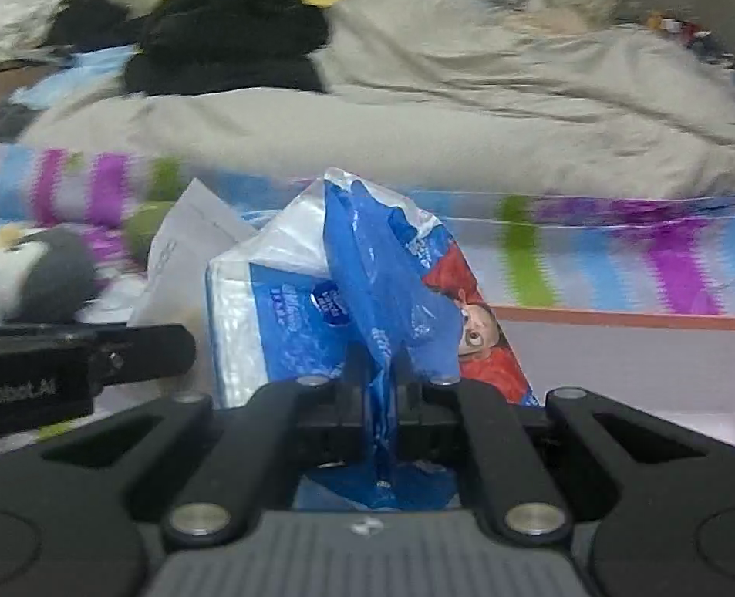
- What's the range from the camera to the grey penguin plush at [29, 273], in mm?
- 523 millimeters
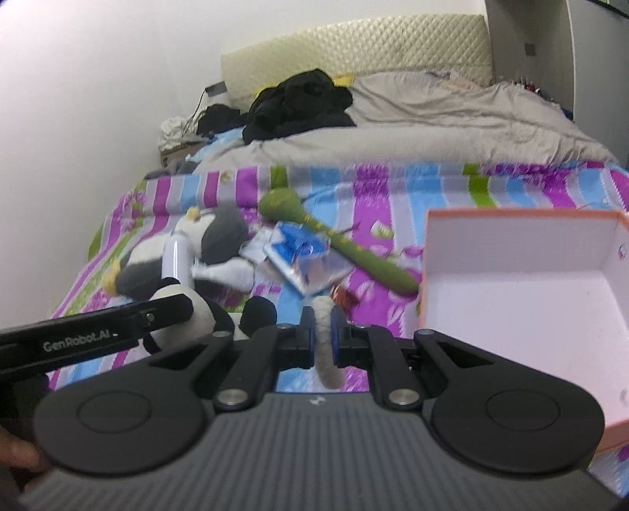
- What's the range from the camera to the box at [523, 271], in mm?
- 366 millimeters
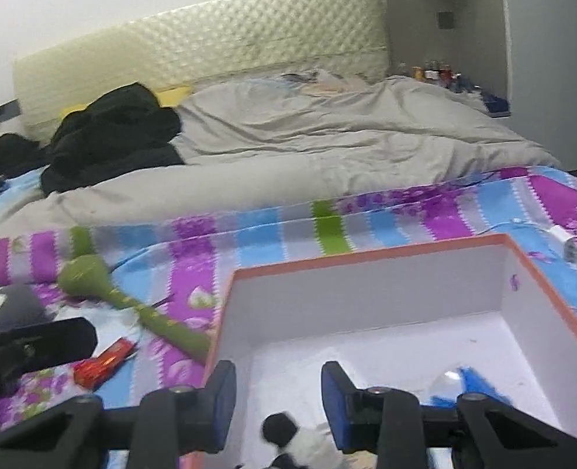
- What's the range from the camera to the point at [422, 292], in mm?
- 503 millimeters
